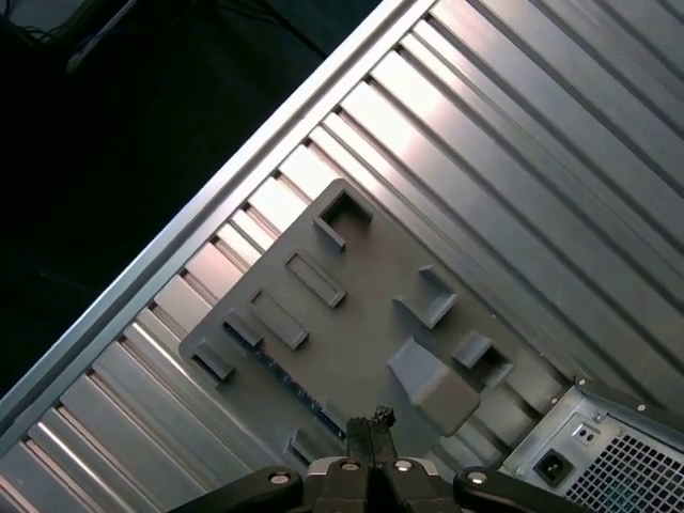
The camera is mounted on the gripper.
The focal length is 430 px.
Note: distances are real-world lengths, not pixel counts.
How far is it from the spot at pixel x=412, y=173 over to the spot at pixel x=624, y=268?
20.6 cm.
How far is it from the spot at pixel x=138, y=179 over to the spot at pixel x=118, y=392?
101.1 cm.
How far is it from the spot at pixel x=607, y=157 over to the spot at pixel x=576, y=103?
5.6 cm.
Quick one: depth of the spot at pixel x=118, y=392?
36.8 cm.
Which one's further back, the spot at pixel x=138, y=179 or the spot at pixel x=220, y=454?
The spot at pixel x=138, y=179.
